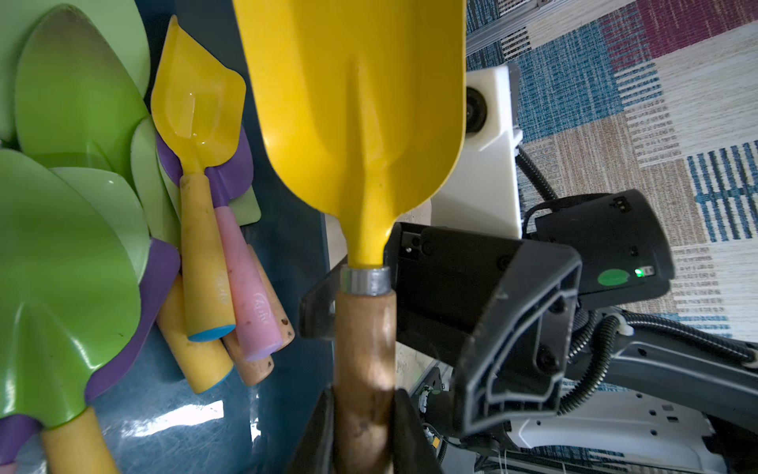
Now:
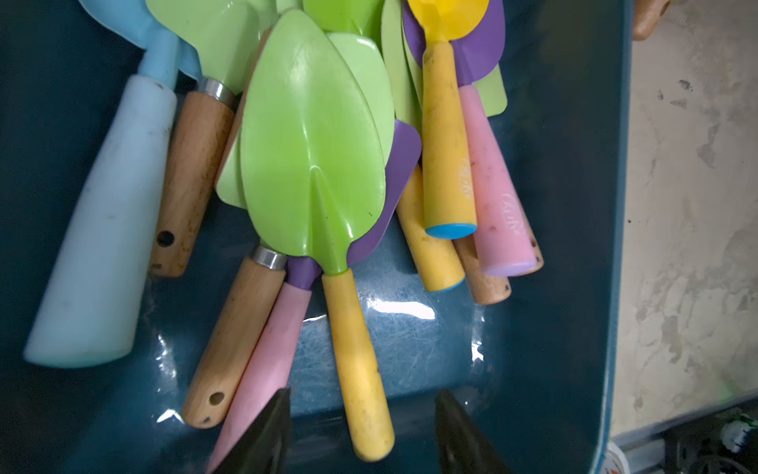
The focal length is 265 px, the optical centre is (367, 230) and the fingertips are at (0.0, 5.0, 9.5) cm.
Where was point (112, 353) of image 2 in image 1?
out of view
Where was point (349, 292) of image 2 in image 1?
[87, 437]
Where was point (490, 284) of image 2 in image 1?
[255, 366]
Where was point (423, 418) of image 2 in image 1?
out of view
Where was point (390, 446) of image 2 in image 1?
out of view
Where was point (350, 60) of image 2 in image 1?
[87, 192]
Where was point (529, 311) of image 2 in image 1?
[291, 375]
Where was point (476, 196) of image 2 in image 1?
[233, 298]
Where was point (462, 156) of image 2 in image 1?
[218, 268]
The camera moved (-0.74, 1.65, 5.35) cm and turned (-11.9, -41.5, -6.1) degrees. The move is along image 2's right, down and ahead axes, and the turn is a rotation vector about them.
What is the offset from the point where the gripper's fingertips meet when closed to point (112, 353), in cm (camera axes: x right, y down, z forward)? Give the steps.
Same point in image 1: out of view, so can't triangulate
Depth: about 9.2 cm
Right of the camera: about -8.9 cm
Down from the camera: about 4.1 cm
Offset = (right, down, depth) - fingertips = (-8.9, 4.1, 9.2) - (0.0, 5.0, 9.5) = (-8.9, -0.9, -0.3) cm
Is that point where the fingertips would close? no
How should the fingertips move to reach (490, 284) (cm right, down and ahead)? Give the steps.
Same point in image 1: (255, 366)
Lens distortion: small
Without the rotation = (255, 366) rotated by (11.9, 41.5, 6.1) degrees = (447, 296)
Parallax in x = 447 - 490 = -43 px
Pixels from centre = 447 - 367 = 80 px
Depth = (focal length * move right - pixels from centre * move ahead) / parallax = (265 * (-0.74) - 80 * 5.35) / (-43) = (-196.1 - 428) / (-43) = -624.1 / (-43) = 14.5 cm
Right of the camera: about 6.8 cm
Down from the camera: about 2.8 cm
Offset = (right, down, depth) - fingertips = (6.8, 2.8, 14.5) - (0.0, 5.0, 9.5) = (6.8, -2.2, 5.0) cm
Is that point where the fingertips would close? no
